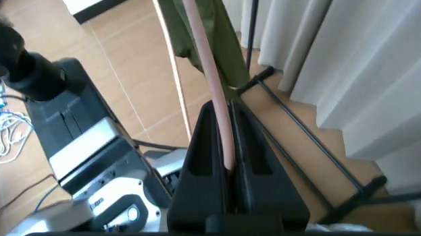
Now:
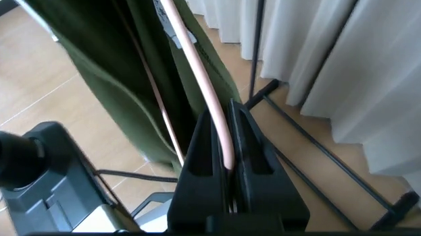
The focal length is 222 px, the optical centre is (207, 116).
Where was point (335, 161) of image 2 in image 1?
[317, 144]
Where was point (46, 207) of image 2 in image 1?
[62, 118]
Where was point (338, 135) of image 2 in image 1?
[320, 120]
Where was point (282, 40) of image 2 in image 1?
[276, 25]
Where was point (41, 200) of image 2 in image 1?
[58, 112]
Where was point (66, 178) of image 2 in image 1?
[80, 98]
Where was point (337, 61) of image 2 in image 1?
[322, 46]
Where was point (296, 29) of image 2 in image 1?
[289, 15]
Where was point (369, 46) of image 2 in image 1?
[347, 31]
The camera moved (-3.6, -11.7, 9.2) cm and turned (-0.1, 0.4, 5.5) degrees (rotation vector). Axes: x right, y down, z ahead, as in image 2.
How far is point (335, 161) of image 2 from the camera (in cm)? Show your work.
In image 1: (317, 144)
Lens distortion: small
Corrected for the turn = (317, 144) rotated by (0.1, -0.4, -5.5) degrees = (317, 133)
Parallax in y = 133 - 161 = -28 px
Pixels from centre = 133 - 116 = 17 px
Depth = (focal length × move down - pixels from centre × move ahead) / parallax = (222 × (-11.7) - 17 × 9.2) / (-28) = (-2597.4 - 156.4) / (-28) = -2753.8 / (-28) = 98.4 cm
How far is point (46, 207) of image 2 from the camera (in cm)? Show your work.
In image 1: (62, 118)
Lens distortion: small
Corrected for the turn = (62, 118) rotated by (0.1, -0.4, -5.5) degrees = (61, 132)
Parallax in y = 132 - 207 = -75 px
Pixels from centre = 132 - 116 = 16 px
Depth = (focal length × move down - pixels from centre × move ahead) / parallax = (222 × (-11.7) - 16 × 9.2) / (-75) = (-2597.4 - 147.2) / (-75) = -2744.6 / (-75) = 36.6 cm
